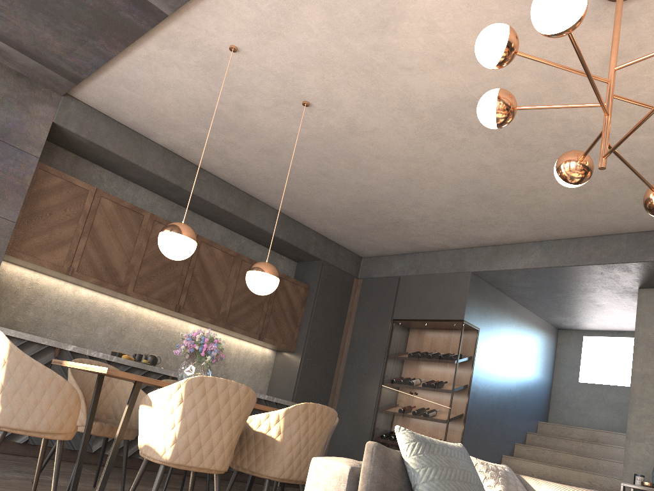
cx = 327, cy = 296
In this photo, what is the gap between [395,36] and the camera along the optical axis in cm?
342

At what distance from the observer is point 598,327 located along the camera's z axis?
7.43 meters

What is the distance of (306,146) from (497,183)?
1.70m

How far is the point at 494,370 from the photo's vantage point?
21.9 feet

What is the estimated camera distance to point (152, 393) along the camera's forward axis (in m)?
2.77

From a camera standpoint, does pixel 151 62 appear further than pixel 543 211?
No

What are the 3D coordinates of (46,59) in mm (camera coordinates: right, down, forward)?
(-2194, -1854, 4409)

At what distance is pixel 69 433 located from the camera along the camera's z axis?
282 cm

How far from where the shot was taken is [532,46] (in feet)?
10.7

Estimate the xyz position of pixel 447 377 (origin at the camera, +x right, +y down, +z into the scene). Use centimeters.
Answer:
(131, 88, 616)

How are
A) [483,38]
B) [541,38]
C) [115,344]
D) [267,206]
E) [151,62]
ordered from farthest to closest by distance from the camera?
1. [267,206]
2. [115,344]
3. [151,62]
4. [541,38]
5. [483,38]

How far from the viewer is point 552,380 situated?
25.5 ft

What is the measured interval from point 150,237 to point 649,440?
204 inches

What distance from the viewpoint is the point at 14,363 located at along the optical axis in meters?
2.66

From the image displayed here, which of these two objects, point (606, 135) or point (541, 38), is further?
point (541, 38)

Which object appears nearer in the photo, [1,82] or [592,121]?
[592,121]

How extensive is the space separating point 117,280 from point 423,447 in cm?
391

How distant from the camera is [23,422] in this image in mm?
2669

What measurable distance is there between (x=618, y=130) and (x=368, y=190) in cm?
235

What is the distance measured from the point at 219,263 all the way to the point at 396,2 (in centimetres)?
366

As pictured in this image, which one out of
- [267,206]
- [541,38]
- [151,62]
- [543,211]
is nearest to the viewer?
[541,38]

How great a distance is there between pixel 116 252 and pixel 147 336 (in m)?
1.03

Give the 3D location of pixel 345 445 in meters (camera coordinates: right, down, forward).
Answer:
(0.23, 1.79, 6.80)
